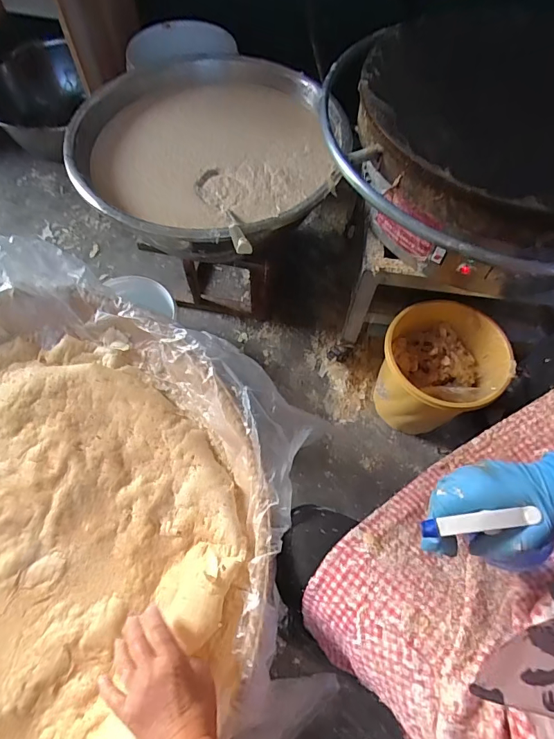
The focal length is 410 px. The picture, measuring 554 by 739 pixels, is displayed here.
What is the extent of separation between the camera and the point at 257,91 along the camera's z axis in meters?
1.087

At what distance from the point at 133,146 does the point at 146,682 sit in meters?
0.996

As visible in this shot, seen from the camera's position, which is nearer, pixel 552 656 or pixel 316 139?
pixel 552 656

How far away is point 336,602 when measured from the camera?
0.462m

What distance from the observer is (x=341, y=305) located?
1181 mm

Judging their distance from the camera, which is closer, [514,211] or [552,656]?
[552,656]

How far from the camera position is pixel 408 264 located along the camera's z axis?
2.687ft

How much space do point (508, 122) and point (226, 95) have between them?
878 millimetres

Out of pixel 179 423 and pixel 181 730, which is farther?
pixel 179 423

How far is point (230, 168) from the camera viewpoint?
0.955 metres

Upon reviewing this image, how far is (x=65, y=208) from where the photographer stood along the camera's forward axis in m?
1.389

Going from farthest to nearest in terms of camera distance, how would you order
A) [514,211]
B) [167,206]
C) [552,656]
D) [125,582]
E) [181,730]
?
1. [167,206]
2. [514,211]
3. [125,582]
4. [181,730]
5. [552,656]

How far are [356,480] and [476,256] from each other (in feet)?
1.887

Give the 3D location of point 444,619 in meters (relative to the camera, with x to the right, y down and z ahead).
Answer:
(0.168, 0.252, 0.420)

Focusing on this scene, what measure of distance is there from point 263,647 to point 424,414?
57.9cm

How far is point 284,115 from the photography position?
104.7 centimetres

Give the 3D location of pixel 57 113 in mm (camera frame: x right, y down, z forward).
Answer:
(-900, -1045, 1680)

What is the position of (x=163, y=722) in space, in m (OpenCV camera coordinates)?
(-0.102, 0.316, 0.370)

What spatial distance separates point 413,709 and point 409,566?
0.127 meters

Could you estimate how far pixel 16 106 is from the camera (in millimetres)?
1474

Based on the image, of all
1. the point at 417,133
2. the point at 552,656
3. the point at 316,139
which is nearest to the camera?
the point at 552,656

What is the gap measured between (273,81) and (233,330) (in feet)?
2.132

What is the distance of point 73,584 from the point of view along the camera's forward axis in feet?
1.711
